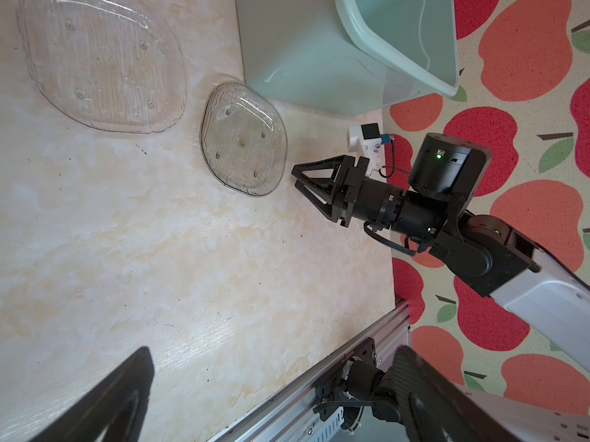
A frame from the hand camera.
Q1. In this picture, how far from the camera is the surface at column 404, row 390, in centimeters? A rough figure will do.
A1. 9

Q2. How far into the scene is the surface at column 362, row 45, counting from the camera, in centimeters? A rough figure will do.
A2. 24

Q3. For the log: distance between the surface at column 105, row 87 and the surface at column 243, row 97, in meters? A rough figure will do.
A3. 0.18

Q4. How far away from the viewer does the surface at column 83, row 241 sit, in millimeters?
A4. 228

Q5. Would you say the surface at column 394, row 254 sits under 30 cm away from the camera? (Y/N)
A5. N.

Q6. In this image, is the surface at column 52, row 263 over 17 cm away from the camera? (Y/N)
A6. Y.

